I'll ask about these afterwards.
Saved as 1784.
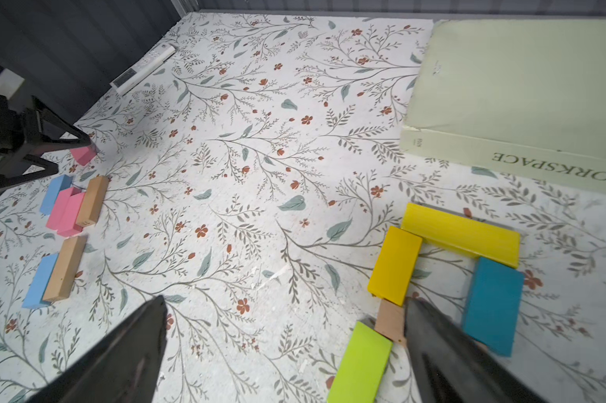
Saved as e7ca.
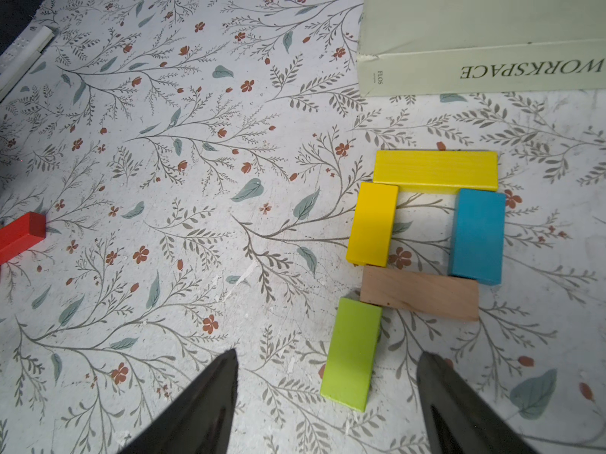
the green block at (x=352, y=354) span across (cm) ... 3.0
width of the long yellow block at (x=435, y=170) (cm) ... 3.2
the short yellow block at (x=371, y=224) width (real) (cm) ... 3.0
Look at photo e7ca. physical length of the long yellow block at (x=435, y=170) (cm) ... 9.0
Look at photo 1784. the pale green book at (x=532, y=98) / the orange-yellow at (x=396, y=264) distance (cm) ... 20.2
